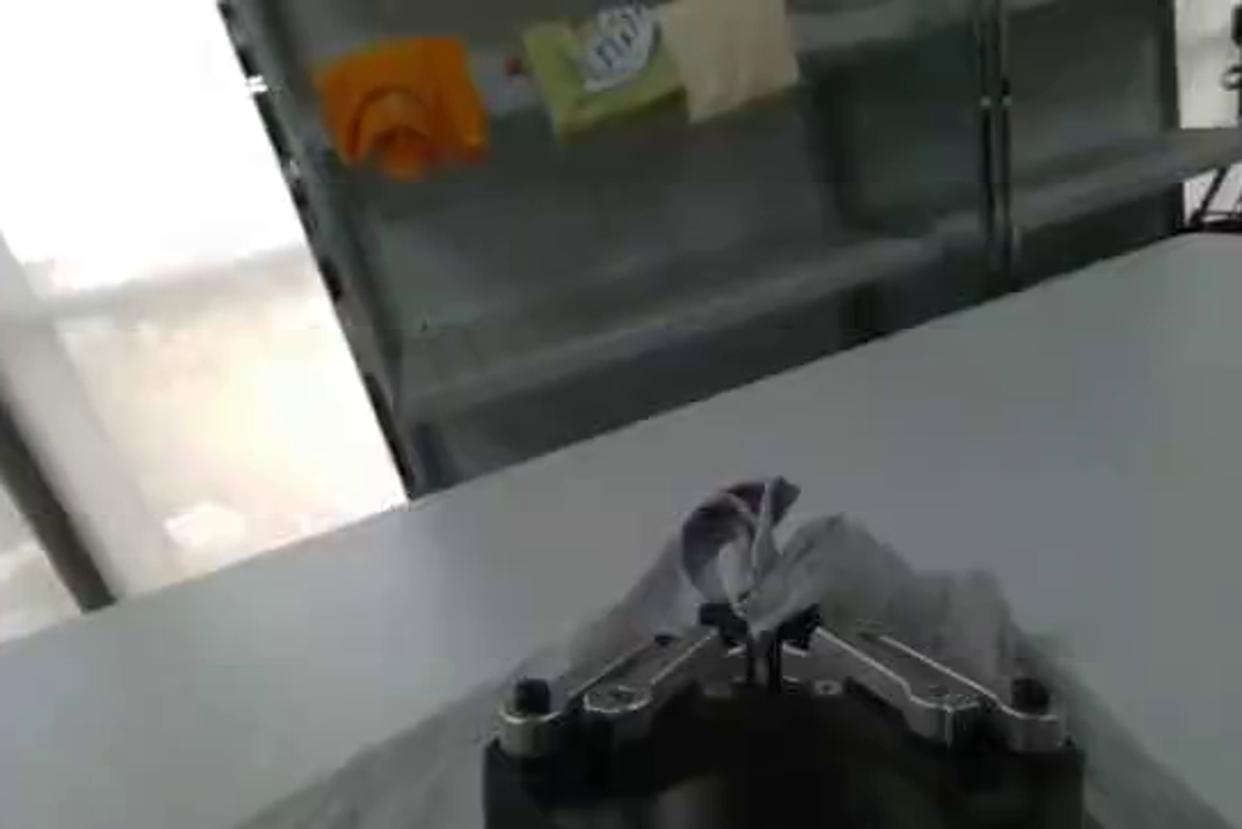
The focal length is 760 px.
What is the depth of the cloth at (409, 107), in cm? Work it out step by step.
True span ≈ 18.3 cm
Edge pixels: (330, 134), (473, 86)
Span in the image = √((473 − 330)² + (134 − 86)²) = 151 px
Depth = focal length × true span ÷ span in the image = 760 × 18.3 ÷ 151 = 92.1 cm
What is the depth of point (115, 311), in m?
1.379
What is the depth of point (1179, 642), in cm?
26.9
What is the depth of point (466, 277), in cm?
136.8
